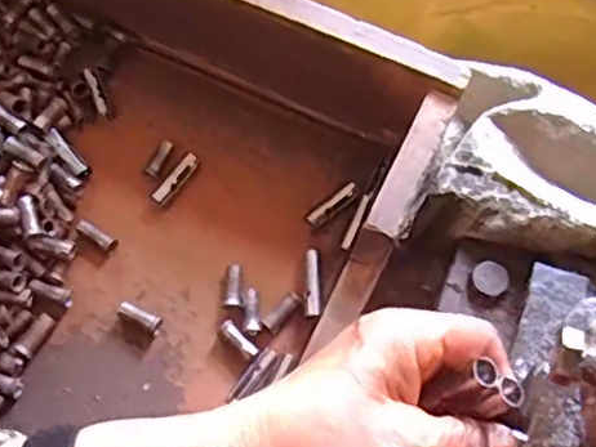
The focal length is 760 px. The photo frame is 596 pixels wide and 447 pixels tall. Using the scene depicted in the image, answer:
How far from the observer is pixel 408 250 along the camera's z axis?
46.5cm

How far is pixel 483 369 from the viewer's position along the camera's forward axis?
31.0 cm

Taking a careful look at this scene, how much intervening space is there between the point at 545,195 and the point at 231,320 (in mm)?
184

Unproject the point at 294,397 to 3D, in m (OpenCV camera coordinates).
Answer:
(-0.001, 0.066, 0.292)

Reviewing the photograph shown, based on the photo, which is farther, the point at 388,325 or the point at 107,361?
the point at 107,361

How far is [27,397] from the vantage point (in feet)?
1.361

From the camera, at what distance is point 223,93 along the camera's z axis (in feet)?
1.671

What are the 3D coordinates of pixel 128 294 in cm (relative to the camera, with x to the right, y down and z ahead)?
(-9.8, 4.1, 44.1)

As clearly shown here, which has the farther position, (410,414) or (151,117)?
(151,117)

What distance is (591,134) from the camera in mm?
409

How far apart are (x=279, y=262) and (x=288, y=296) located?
0.023 meters

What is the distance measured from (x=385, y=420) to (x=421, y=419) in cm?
1.5

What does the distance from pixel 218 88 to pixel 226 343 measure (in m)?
0.178

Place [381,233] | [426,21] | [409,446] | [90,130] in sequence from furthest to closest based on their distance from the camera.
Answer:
[426,21] → [90,130] → [381,233] → [409,446]

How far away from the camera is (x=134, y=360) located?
0.427 m

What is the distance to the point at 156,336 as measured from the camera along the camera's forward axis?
16.99 inches

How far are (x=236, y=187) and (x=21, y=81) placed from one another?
0.492 ft

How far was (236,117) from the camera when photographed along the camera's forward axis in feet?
1.655

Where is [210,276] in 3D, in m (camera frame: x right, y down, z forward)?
(-0.051, 0.031, 0.444)

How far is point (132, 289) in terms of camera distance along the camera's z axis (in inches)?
17.43

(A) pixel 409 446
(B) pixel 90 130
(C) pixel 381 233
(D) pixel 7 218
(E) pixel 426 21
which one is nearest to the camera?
(A) pixel 409 446

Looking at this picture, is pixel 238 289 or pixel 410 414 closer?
pixel 410 414

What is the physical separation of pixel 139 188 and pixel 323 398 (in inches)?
8.84
